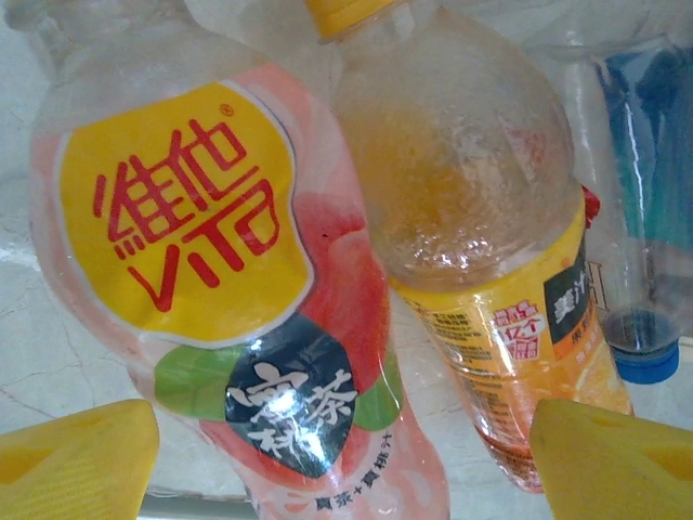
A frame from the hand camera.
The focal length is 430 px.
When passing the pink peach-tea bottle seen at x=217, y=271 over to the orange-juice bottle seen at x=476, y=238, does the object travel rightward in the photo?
yes
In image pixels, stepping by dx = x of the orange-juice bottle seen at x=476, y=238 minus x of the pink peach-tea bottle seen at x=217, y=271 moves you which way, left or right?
right
